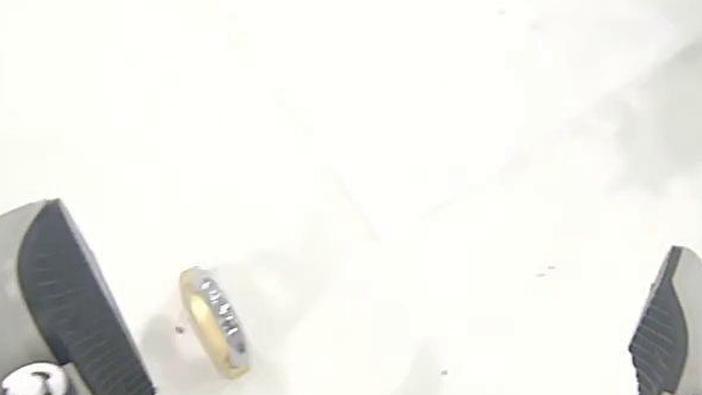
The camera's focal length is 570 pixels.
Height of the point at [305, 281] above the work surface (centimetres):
0
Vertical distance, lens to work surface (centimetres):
26
